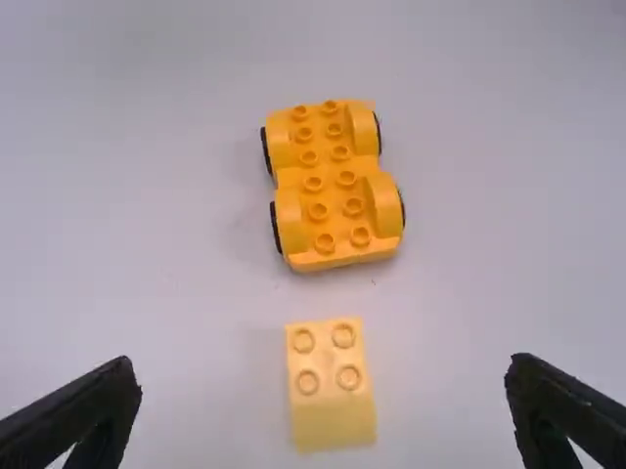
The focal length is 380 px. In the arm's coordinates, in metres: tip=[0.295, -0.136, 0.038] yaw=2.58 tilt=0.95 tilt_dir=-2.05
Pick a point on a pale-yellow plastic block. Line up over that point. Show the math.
Pale-yellow plastic block: pixel (332, 392)
Going straight down, the gripper lands at: (340, 398)
Gap right in the picture ~ -0.004 m
Gap up in the picture ~ 0.002 m
Picture right, in the arm's axes = (cos(yaw), sin(yaw)) = (cos(2.58), sin(2.58)) = (-0.846, 0.533)
Picture up, in the arm's axes = (-sin(yaw), cos(yaw)) = (-0.533, -0.846)
Move = gap right * picture right + gap up * picture up = -0.004 * (-0.846, 0.533) + 0.002 * (-0.533, -0.846) = (0.002, -0.004) m
New position = tip + move = (0.295, -0.136) + (0.002, -0.004) = (0.297, -0.140) m
Length of the move = sqrt(0.002**2 + (-0.004)**2) = 0.004 m
Lined up before the move (within 0.02 m)? 0.004 < 0.02, so yes
